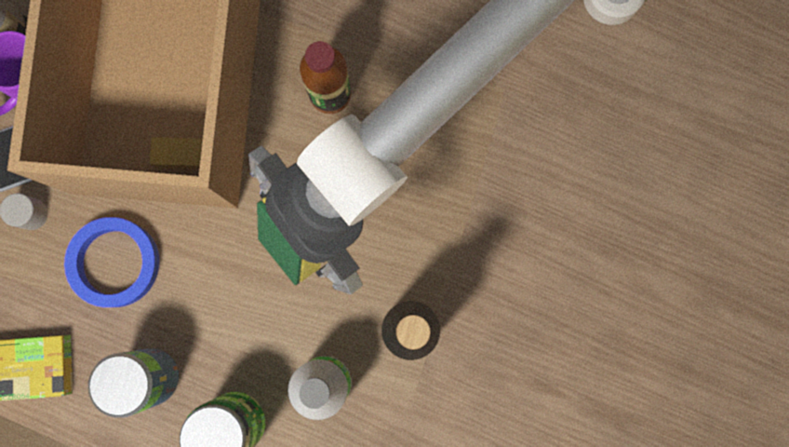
Need depth of the bottle located at column 326, row 77 from the camera. In metres, please. Round it.
=> around 0.92 metres
Taking depth into account, what's the distance between point column 257, row 396 and the bottle located at column 326, row 77? In metres, please. Round it.
=> around 0.38 metres
Give me the range from the camera to point column 225, row 133. In metres, please. Round it.
=> around 0.93 metres
What's the spatial distance between point column 610, row 3 and point column 455, row 353? In metres, please. Round it.
=> around 0.45 metres
I need to know if point column 455, row 353 is closer than 0.6 metres to the camera. Write 1 for yes and 0 for no.
=> 0
Guess how far point column 152, row 55 is from the lens. In metres, please. Round it.
=> around 1.05 metres
